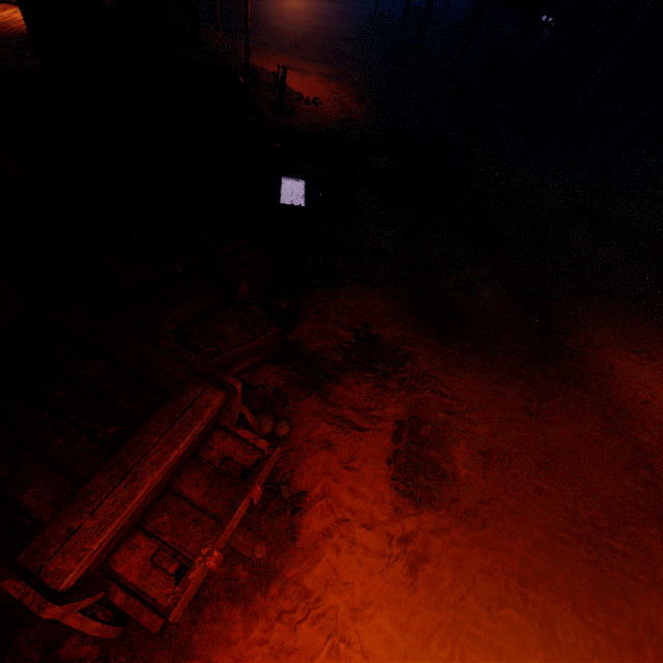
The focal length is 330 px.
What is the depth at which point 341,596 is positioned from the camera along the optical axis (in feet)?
10.8

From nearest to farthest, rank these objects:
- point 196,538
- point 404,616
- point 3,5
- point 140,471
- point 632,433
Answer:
point 140,471 → point 196,538 → point 404,616 → point 632,433 → point 3,5

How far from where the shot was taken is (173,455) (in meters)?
2.39

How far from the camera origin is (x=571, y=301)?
23.3 feet

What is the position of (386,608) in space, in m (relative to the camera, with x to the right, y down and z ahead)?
(0.55, 2.75, 3.29)

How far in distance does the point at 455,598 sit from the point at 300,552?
1674mm

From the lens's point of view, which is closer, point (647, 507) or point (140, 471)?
point (140, 471)

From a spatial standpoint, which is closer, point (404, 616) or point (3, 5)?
point (404, 616)

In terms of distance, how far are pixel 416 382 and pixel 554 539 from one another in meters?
2.45

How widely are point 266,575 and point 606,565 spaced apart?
3.97m

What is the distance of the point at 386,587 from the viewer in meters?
3.39

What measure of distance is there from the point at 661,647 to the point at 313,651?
3735 millimetres

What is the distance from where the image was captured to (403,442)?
4383 mm

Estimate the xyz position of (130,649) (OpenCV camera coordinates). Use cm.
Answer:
(-170, 267, 279)

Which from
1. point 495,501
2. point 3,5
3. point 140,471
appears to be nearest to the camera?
point 140,471

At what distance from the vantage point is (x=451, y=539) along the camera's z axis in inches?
149

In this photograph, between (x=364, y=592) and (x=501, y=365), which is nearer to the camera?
(x=364, y=592)

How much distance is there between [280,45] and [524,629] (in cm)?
2067

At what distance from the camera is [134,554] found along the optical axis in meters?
2.43

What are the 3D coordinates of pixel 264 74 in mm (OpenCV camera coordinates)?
(-2485, -9574, 12328)

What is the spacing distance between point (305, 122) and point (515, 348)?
917cm

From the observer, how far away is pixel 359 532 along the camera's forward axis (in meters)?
3.63

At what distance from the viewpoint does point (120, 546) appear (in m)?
2.44
